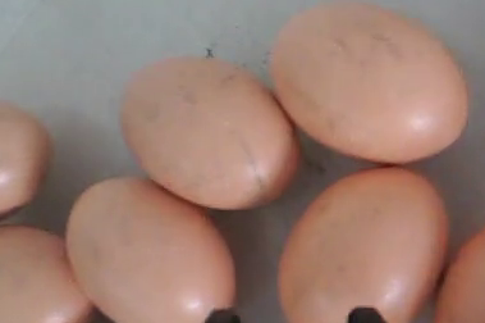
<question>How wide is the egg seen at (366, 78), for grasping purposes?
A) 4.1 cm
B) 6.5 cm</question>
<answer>A</answer>
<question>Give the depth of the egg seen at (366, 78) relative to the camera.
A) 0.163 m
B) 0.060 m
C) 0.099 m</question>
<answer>A</answer>
